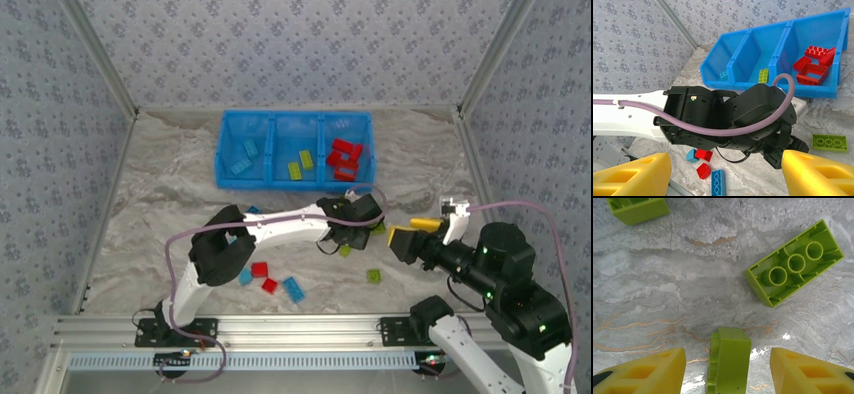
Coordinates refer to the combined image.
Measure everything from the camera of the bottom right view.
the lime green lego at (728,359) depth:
9.8 cm
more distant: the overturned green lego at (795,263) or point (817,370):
The overturned green lego at (795,263)
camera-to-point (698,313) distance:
12.4 cm
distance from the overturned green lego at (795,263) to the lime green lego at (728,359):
8.2 cm
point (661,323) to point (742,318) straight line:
6.3 cm
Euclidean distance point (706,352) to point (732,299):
4.6 cm
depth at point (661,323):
12.1 cm
